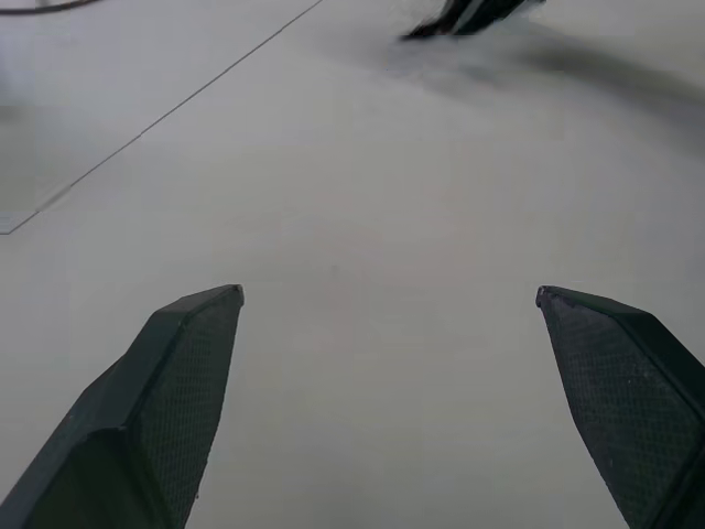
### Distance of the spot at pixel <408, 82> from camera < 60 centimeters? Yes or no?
Yes

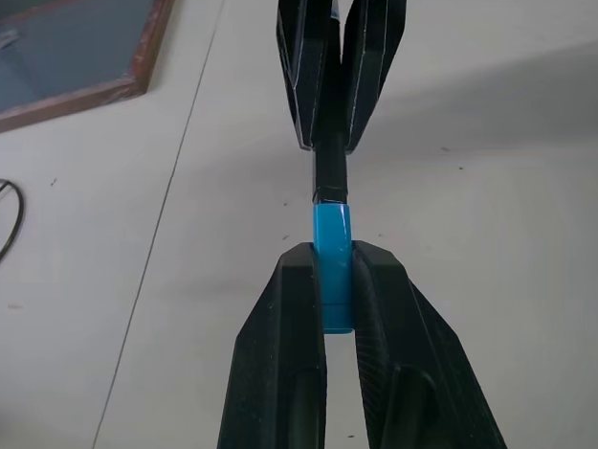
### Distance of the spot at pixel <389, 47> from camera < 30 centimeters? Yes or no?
Yes

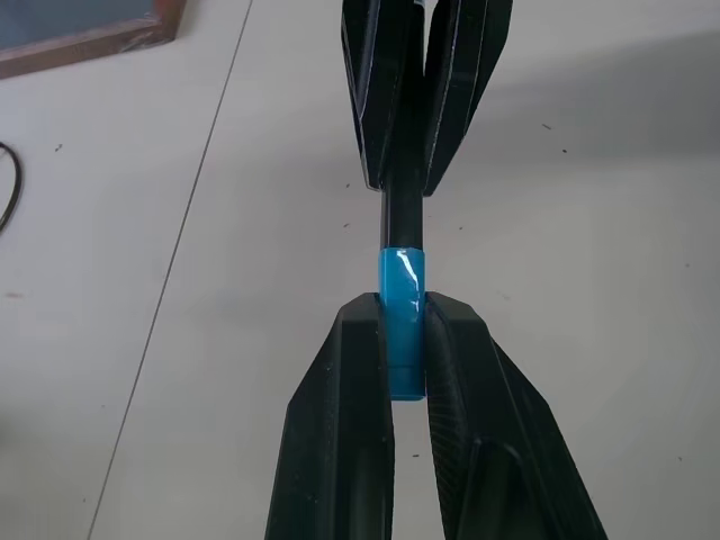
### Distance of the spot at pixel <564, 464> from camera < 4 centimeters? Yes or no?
No

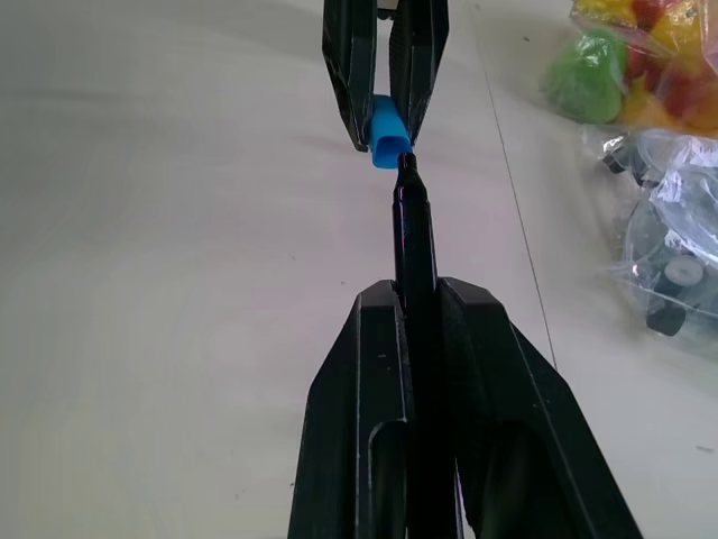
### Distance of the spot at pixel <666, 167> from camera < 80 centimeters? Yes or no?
Yes

